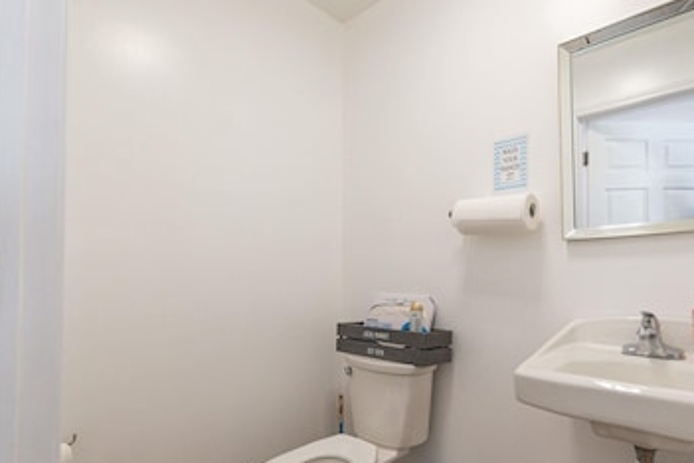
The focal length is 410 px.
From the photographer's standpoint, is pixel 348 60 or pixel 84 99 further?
pixel 348 60

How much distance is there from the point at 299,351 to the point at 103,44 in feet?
4.23

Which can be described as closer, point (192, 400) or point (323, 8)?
point (192, 400)

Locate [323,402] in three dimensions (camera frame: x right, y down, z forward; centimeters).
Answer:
(-8, 80, 188)

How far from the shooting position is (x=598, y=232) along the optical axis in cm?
113

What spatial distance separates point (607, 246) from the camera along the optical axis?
3.68ft

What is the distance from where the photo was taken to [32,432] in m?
0.63

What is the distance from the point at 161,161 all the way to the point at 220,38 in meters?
0.56

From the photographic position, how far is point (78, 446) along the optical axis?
135 centimetres

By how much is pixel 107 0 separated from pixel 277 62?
60cm

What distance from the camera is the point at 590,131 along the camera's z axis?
1204mm

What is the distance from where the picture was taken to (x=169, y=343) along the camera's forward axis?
1.54m

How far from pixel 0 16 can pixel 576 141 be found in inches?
51.7

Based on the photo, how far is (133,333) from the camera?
1.48 meters

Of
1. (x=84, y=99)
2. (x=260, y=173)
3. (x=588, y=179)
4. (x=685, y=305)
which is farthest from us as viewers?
(x=260, y=173)

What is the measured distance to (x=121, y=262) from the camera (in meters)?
1.48

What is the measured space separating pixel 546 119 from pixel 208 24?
1312 mm

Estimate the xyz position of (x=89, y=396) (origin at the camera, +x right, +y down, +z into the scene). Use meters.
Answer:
(-0.75, 0.52, 1.38)

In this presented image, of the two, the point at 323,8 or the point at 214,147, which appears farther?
the point at 323,8

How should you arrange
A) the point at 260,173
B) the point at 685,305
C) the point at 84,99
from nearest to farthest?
the point at 685,305
the point at 84,99
the point at 260,173

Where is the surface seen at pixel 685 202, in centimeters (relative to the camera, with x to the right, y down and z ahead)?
(94, -8, 99)

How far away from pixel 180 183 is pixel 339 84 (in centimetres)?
94

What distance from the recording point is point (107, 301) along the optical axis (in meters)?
1.44
